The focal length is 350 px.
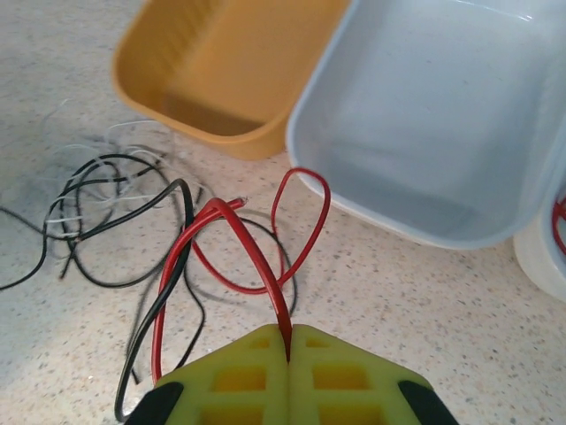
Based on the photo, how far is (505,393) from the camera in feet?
0.768

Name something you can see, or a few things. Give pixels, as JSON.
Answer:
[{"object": "black cable", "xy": [170, 282]}, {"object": "red cable", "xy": [257, 266]}]

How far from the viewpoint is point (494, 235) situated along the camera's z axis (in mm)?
199

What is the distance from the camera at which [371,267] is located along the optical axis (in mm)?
269

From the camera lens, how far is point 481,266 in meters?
0.257

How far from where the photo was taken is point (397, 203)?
0.275 m

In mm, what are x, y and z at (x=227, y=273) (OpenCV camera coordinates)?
(-47, 47, 287)

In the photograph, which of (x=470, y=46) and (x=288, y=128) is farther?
(x=470, y=46)

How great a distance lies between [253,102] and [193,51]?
0.088 metres

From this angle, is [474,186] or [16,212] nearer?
[474,186]

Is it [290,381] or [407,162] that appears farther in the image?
[407,162]

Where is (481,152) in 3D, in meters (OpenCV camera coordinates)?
(0.157, -0.050, 0.274)

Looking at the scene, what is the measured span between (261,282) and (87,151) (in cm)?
22.0

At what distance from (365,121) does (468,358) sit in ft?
0.653

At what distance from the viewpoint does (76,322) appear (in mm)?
298

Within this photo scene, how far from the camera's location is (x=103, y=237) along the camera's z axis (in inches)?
12.37

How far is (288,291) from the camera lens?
0.275m

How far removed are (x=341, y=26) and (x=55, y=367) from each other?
1.176 ft
